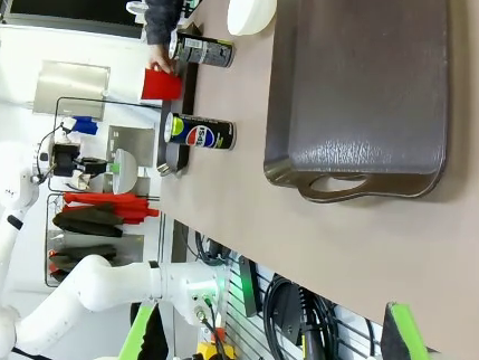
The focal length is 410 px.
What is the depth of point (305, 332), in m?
0.635
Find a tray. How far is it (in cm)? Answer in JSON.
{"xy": [357, 111], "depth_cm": 38.4}
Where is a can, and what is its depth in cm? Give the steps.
Position in the image: (193, 131)
Edge pixels: (166, 126), (234, 137)
Size in the image = sqrt((234 - 166)^2 + (137 - 126)^2) = 69 px
Real size: about 12.0 cm
Depth = focal length * real size / size in the image = 410 * 12.0 / 69 = 71.3 cm
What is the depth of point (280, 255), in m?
0.519
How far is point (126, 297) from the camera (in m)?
1.010
